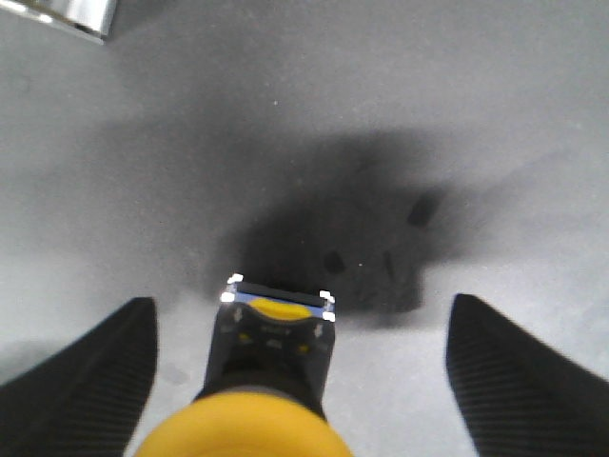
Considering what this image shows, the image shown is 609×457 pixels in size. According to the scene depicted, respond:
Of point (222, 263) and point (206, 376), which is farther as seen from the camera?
point (222, 263)

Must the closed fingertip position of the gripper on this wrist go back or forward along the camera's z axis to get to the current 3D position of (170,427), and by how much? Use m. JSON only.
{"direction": "back", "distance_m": 0.045}

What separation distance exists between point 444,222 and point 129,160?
96 mm

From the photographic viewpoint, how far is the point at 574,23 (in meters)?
0.135

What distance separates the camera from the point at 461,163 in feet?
0.461

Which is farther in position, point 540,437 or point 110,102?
point 110,102

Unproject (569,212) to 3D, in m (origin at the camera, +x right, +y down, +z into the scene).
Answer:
(0.080, 0.000, 0.143)

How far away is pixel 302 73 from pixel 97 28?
0.192 ft

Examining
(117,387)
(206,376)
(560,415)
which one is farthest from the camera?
(206,376)

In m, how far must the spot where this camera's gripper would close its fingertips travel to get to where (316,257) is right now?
0.029

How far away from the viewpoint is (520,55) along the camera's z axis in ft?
0.448

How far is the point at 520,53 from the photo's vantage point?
13.7cm

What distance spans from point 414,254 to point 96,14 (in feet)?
0.372

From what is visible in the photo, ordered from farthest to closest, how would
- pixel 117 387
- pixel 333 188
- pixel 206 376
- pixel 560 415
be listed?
pixel 333 188 > pixel 206 376 > pixel 117 387 > pixel 560 415

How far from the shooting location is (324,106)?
138 millimetres

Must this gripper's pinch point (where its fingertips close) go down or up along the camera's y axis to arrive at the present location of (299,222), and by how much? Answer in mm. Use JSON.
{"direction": "up", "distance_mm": 28}

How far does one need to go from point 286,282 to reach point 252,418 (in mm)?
74

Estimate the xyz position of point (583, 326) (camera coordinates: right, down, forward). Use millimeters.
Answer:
(87, 35, 147)

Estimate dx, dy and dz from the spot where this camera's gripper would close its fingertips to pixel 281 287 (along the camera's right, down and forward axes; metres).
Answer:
(-0.007, -0.008, 0.025)

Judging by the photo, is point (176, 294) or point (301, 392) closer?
point (301, 392)

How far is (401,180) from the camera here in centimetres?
14.1

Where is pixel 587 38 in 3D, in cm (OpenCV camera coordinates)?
(8.2, -5.1, 13.6)

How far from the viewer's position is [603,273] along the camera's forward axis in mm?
145

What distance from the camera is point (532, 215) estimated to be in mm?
143

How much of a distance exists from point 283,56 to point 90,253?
82 mm

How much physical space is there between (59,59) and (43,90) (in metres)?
0.010

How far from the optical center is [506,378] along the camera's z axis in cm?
9.2
